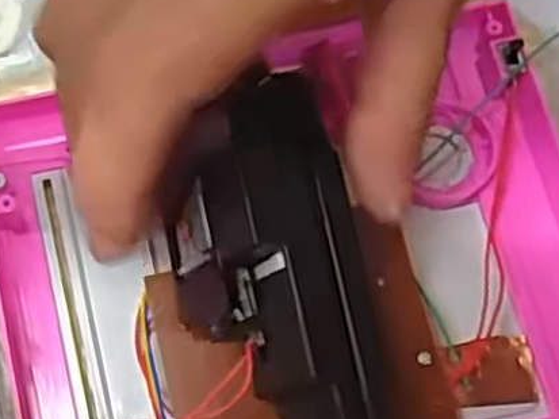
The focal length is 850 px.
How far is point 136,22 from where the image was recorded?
0.525 ft

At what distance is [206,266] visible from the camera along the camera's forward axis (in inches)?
8.32

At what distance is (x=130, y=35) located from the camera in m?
0.160

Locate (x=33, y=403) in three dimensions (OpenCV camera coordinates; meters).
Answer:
(-0.067, 0.053, 0.223)

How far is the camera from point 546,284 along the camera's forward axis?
9.77 inches

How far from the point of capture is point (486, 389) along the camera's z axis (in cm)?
23.7

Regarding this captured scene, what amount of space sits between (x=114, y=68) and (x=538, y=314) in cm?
14.4

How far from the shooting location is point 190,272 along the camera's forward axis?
8.48 inches

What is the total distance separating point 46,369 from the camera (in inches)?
9.03

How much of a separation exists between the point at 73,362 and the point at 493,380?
0.116 metres

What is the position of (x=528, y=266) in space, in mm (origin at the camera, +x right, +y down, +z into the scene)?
(69, 17, 250)

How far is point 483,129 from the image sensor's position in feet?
0.866

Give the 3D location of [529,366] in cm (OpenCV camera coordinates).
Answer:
(6.9, 4.4, 24.2)

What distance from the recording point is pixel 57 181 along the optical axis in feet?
0.815
